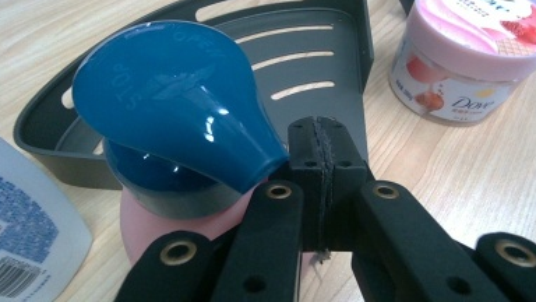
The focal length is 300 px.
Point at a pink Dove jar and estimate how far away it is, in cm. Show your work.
Location: (485, 32)
Edges: (407, 26), (527, 76)
Span in pixels = √((527 − 407)² + (76 − 26)²) = 130 px
Physical span ≈ 8.4 cm
Distance = focal length × physical span ÷ span in pixels = 300 × 8.4 ÷ 130 = 19.4 cm
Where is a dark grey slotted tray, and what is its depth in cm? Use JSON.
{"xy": [313, 30], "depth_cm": 30.3}
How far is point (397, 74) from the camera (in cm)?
24.9
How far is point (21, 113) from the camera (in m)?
0.186
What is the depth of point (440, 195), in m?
0.206
